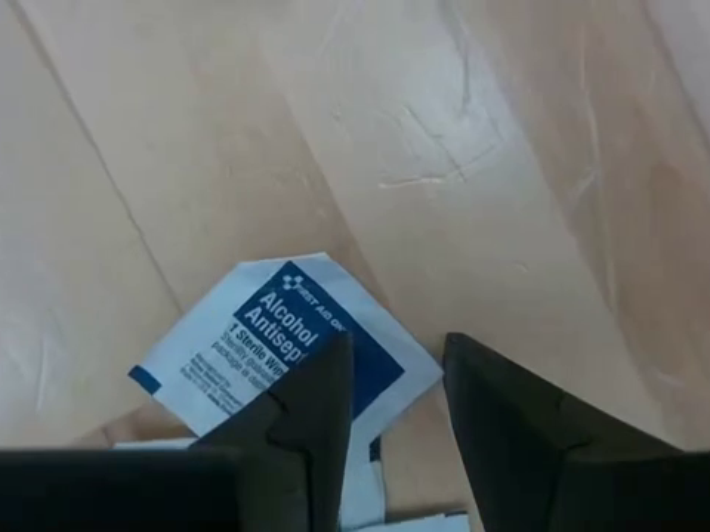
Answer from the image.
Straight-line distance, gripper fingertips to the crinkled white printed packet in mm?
38 mm
